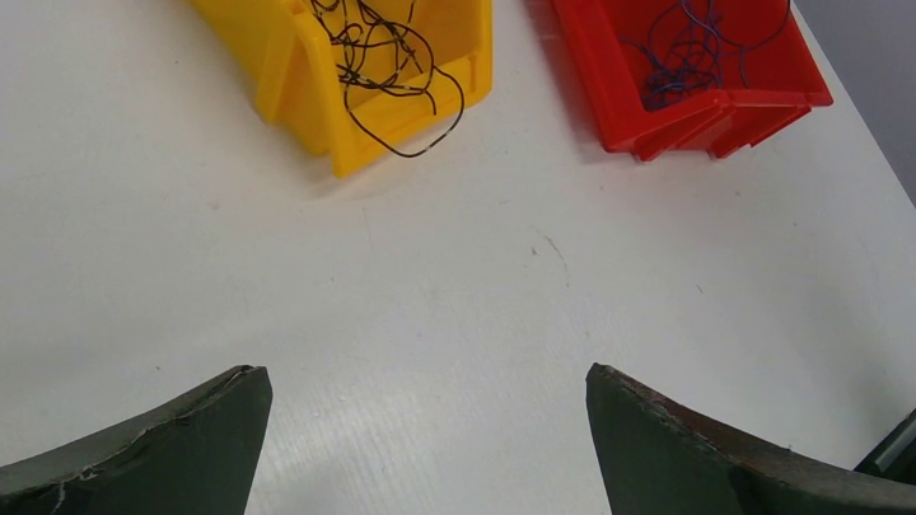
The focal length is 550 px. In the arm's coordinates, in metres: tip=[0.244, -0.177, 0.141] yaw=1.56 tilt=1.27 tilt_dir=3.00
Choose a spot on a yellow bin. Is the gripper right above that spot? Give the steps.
Yellow bin: pixel (275, 37)
Spot straight below the gripper: (321, 438)
Gap right in the image ≈ -0.049 m
Gap up in the image ≈ 0.159 m
Image right, in the arm's axes = (cos(yaw), sin(yaw)) = (cos(1.56), sin(1.56)) = (0.011, 1.000)
Image up, in the arm's axes = (-sin(yaw), cos(yaw)) = (-1.000, 0.011)
Move = gap right × image right + gap up × image up = -0.049 × (0.011, 1.000) + 0.159 × (-1.000, 0.011) = (-0.160, -0.047) m
Target = tip + move = (0.244, -0.177) + (-0.160, -0.047) = (0.084, -0.224) m
Distance to move = √((-0.160)² + (-0.047)²) = 0.167 m
Lined up (within 0.02 m)? 0.167 ≥ 0.02, so no
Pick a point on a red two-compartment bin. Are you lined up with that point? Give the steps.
Red two-compartment bin: pixel (721, 113)
Spot straight below the gripper: (321, 438)
Gap right in the image ≈ 0.224 m
Gap up in the image ≈ 0.209 m
Image right, in the arm's axes = (cos(yaw), sin(yaw)) = (cos(1.56), sin(1.56)) = (0.011, 1.000)
Image up, in the arm's axes = (-sin(yaw), cos(yaw)) = (-1.000, 0.011)
Move = gap right × image right + gap up × image up = 0.224 × (0.011, 1.000) + 0.209 × (-1.000, 0.011) = (-0.207, 0.226) m
Target = tip + move = (0.244, -0.177) + (-0.207, 0.226) = (0.037, 0.049) m
Distance to move = √((-0.207)² + 0.226²) = 0.306 m
Lined up (within 0.02 m)? 0.306 ≥ 0.02, so no
